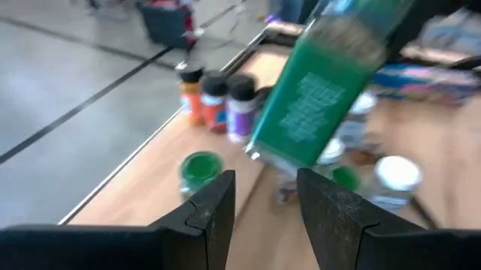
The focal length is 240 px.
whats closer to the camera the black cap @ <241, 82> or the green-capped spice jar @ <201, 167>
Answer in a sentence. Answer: Of the black cap @ <241, 82> and the green-capped spice jar @ <201, 167>, nearest the camera position is the green-capped spice jar.
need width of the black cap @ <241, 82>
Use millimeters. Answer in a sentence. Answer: The real width of the black cap @ <241, 82> is roughly 37 mm.
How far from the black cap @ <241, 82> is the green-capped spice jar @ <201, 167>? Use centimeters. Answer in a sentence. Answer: In the real scene, the green-capped spice jar @ <201, 167> and the black cap @ <241, 82> are separated by 15.1 cm, point to point.
